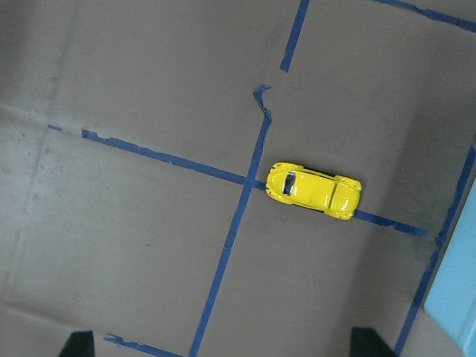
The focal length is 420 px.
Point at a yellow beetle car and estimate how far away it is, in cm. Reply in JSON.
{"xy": [294, 183], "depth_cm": 47.9}
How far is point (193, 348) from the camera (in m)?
0.53
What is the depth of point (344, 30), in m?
0.47
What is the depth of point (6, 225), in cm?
52.0
